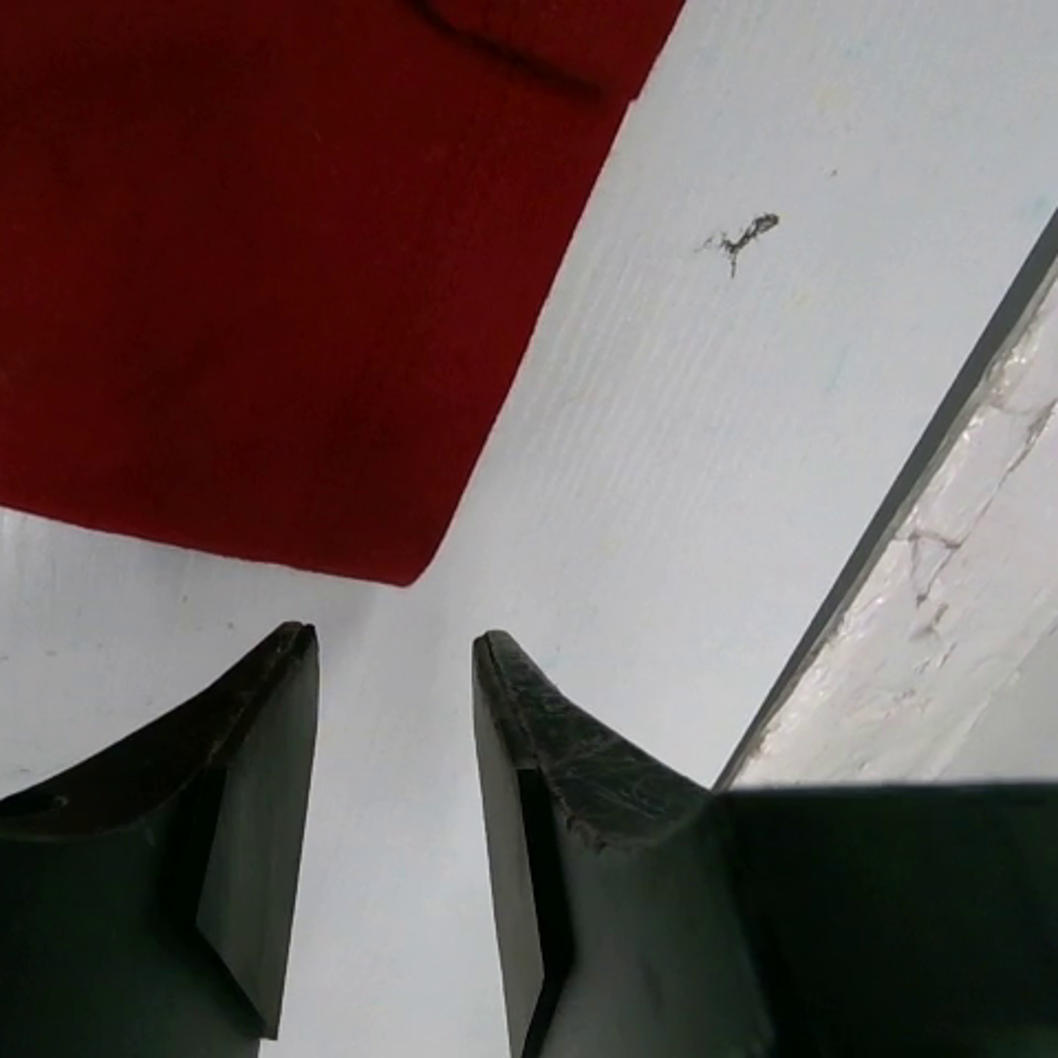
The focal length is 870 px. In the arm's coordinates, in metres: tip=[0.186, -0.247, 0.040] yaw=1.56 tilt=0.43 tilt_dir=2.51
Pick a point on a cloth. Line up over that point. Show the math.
Cloth: at (190, 274)
Spot straight below the gripper: (366, 558)
Error right in the picture ≈ -0.026 m
Error up in the picture ≈ 0.059 m
Picture right, in the arm's axes = (cos(yaw), sin(yaw)) = (cos(1.56), sin(1.56)) = (0.011, 1.000)
Picture up, in the arm's axes = (-sin(yaw), cos(yaw)) = (-1.000, 0.011)
Move = error right · picture right + error up · picture up = -0.026 · (0.011, 1.000) + 0.059 · (-1.000, 0.011) = (-0.059, -0.025) m
Goal = tip + move = (0.186, -0.247) + (-0.059, -0.025) = (0.127, -0.272) m
Distance to move = √((-0.059)² + (-0.025)²) = 0.064 m
Lined up before moving (within 0.02 m)? 0.064 ≥ 0.02, so no
